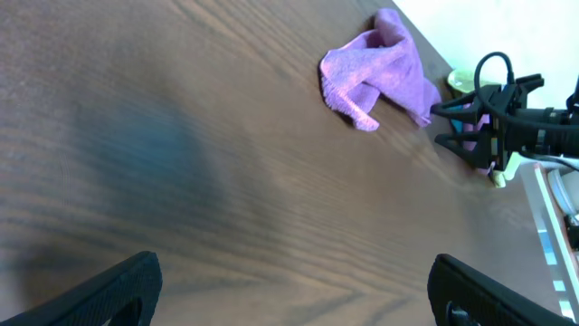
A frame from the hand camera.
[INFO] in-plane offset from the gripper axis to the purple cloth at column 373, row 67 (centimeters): 9.0 to the right / 2.5 up
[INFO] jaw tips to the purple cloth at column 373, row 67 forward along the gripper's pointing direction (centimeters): 26.8
